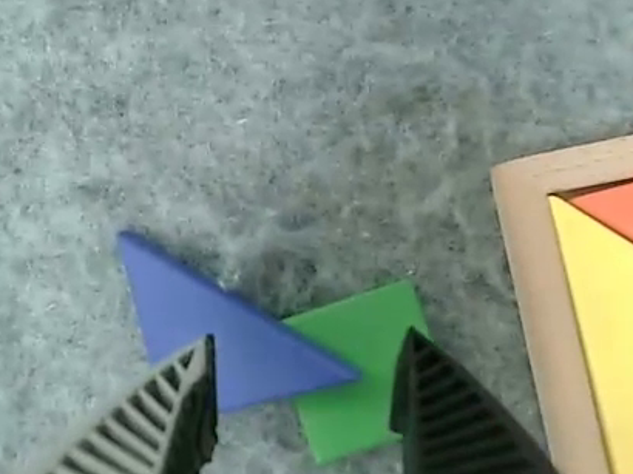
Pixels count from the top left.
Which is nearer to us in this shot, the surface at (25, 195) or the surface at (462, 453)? surface at (462, 453)
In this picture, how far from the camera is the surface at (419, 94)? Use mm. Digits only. 183
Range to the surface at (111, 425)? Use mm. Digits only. 99
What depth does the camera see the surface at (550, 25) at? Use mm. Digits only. 187
